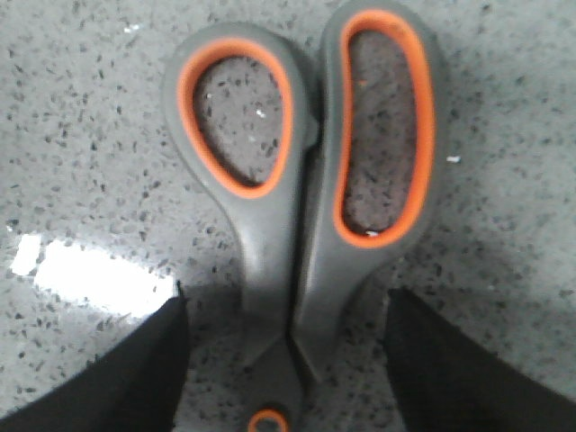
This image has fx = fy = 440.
Query: How far does the scissors sit from the gripper fingertips? (in cm) Roughly is fine. Just the number.
Result: 1
